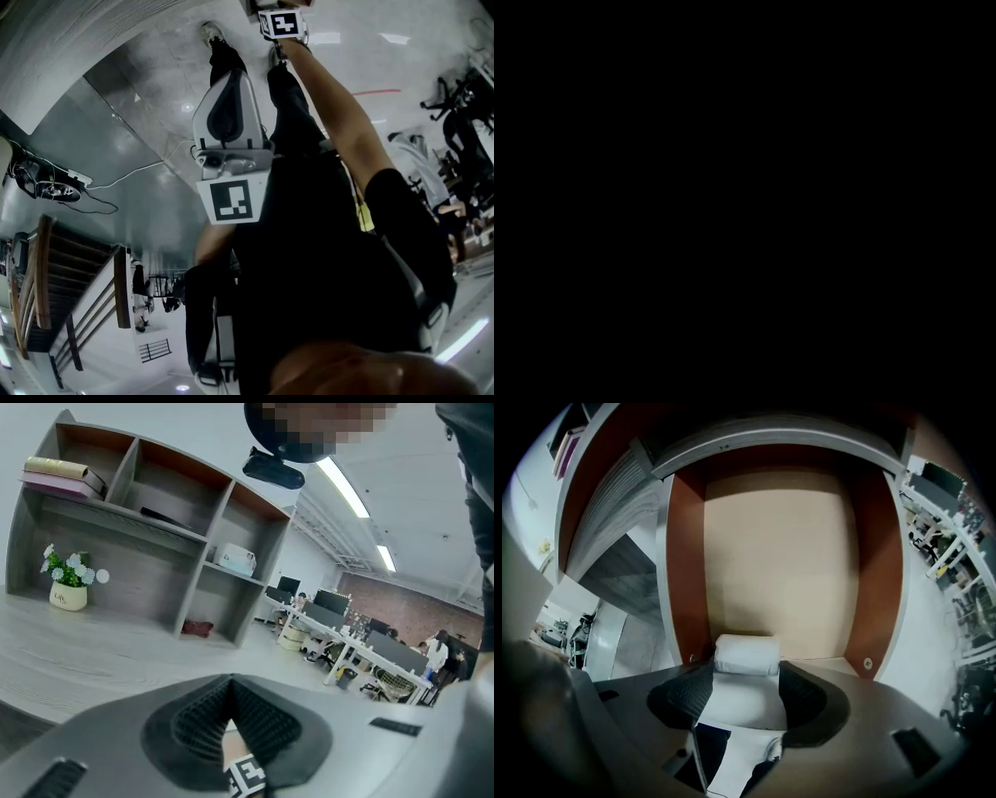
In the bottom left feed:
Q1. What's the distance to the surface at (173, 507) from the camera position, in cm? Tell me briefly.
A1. Seen from the camera, the surface at (173, 507) lies at a depth of 43.8 centimeters.

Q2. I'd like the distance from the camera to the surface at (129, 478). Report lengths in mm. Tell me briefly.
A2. The estimated depth of the surface at (129, 478) from the camera is 314 millimeters.

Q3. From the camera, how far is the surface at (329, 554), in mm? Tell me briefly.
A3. Measured from the camera, the surface at (329, 554) is 4660 millimeters away.

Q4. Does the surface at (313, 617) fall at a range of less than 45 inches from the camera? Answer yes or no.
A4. no

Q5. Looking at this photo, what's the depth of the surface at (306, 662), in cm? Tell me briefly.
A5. From where the picture was taken, the surface at (306, 662) is about 253.8 centimeters away.

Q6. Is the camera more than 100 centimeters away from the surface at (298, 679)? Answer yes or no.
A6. yes

